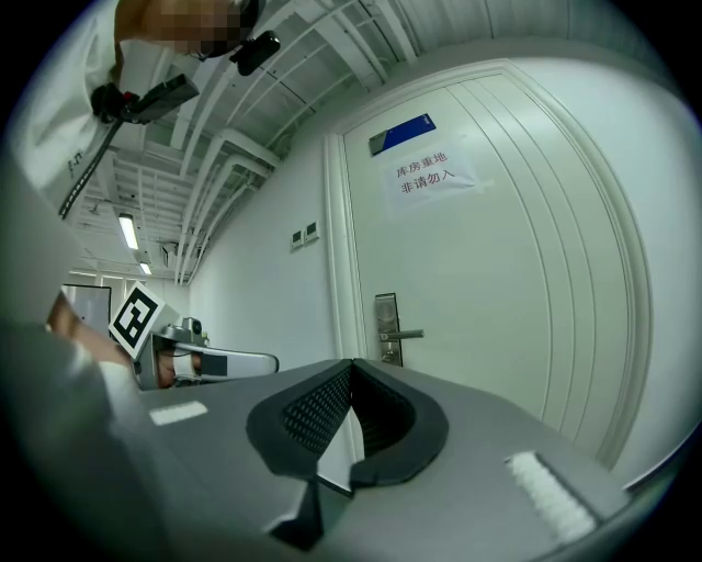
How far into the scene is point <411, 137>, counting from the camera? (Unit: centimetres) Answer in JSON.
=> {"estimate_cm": 51.4}
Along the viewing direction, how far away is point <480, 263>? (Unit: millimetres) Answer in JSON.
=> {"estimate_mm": 381}
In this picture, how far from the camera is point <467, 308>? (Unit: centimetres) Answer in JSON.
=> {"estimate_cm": 39.4}
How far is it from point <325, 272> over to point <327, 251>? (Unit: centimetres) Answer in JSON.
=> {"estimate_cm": 8.9}
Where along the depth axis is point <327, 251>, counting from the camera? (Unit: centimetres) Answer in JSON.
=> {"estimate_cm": 68.7}
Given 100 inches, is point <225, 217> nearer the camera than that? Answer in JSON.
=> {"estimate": true}
